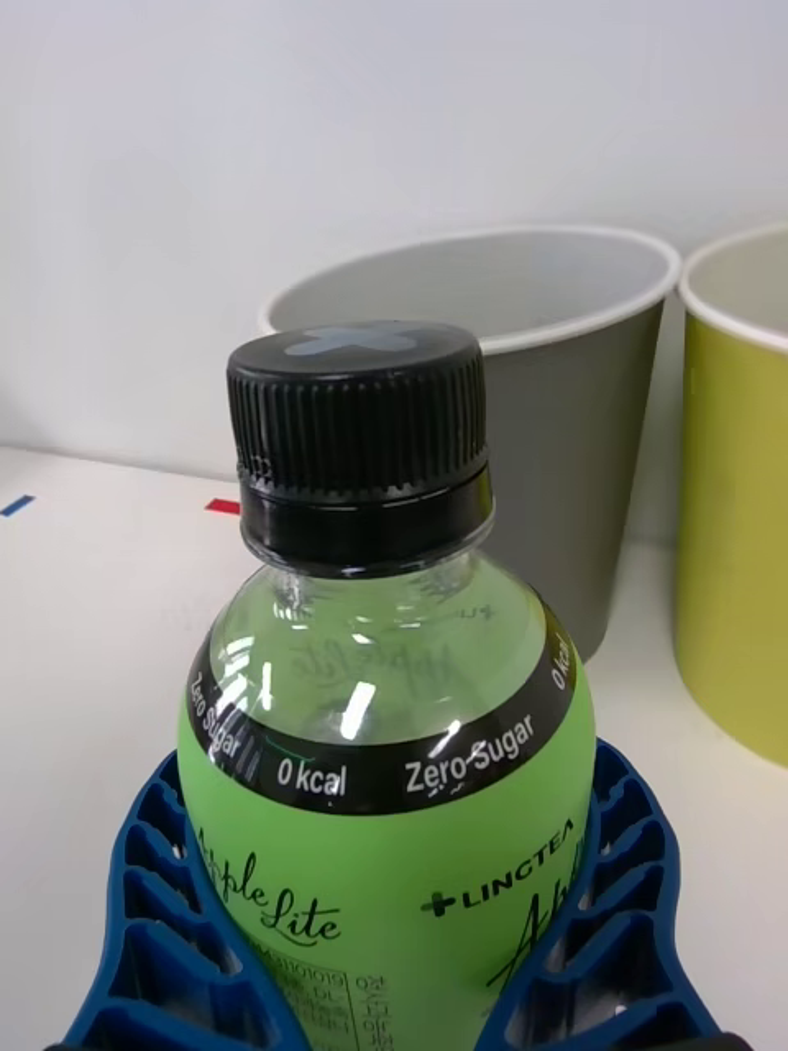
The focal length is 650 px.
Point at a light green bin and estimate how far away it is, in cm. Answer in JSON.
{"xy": [739, 544], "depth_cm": 28.3}
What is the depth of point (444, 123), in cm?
38.7
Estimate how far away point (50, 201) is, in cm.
54.6
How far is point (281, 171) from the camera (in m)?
0.447
